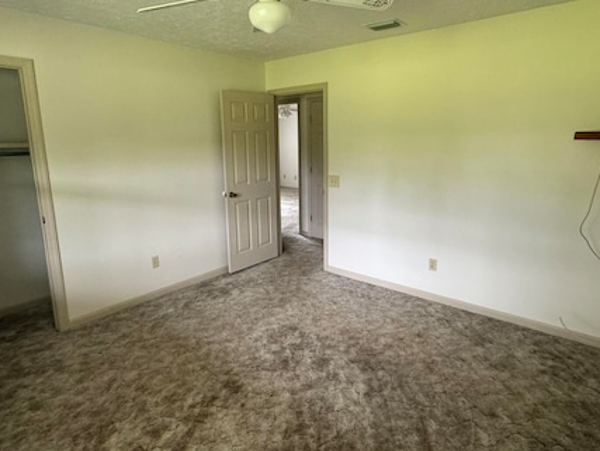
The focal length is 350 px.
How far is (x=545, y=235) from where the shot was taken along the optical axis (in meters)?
2.67

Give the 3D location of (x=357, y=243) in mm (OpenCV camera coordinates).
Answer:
(614, 177, 3771)

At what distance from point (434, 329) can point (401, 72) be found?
2.24 meters

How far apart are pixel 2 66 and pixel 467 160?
139 inches

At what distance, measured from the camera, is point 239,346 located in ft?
8.77

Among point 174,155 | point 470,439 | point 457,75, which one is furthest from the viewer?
point 174,155

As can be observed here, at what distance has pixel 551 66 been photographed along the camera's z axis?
2.42 m

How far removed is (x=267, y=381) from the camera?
2.30 metres

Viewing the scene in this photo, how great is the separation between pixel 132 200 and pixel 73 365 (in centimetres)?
138

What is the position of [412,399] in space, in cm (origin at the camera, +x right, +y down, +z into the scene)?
(66, 101, 215)

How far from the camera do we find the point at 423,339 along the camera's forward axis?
2748mm

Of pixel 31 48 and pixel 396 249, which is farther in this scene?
pixel 396 249

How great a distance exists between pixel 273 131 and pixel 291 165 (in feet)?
17.6

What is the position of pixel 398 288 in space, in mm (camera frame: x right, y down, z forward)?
(977, 611, 3549)

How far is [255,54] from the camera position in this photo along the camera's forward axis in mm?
3656

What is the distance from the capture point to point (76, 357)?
253 centimetres

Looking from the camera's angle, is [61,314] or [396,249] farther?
[396,249]

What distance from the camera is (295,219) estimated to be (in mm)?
6488

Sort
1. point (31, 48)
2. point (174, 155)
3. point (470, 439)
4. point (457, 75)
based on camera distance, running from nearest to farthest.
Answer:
point (470, 439)
point (31, 48)
point (457, 75)
point (174, 155)

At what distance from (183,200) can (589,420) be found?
11.3 ft

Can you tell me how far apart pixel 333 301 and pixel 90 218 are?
2.25 metres

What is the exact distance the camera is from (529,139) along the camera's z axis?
102 inches

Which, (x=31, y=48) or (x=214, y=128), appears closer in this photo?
(x=31, y=48)
